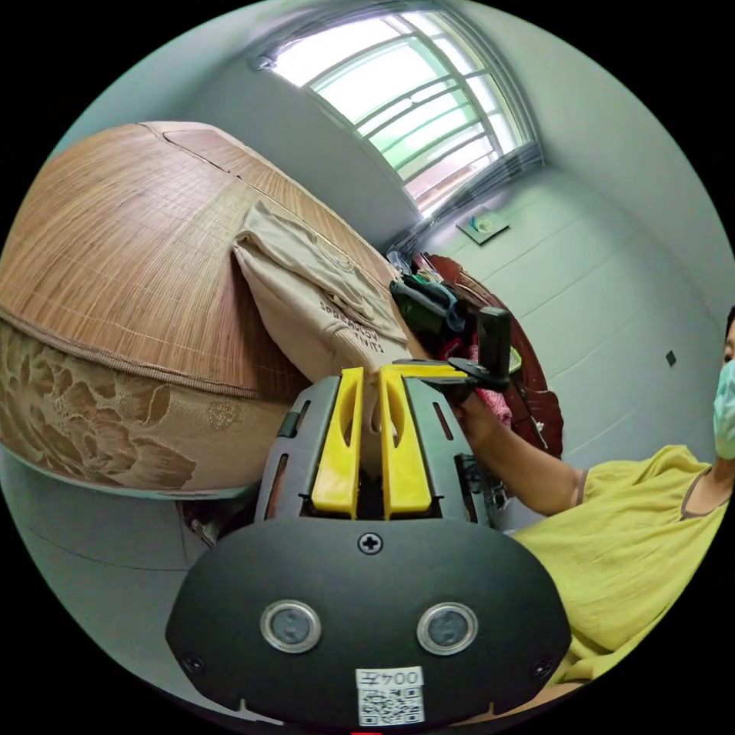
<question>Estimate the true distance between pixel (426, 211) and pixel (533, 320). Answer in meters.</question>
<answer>1.93 m</answer>
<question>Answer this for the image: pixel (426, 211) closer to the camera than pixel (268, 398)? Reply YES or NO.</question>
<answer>NO</answer>
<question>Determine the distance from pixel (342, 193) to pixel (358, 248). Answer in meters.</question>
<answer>1.16 m</answer>
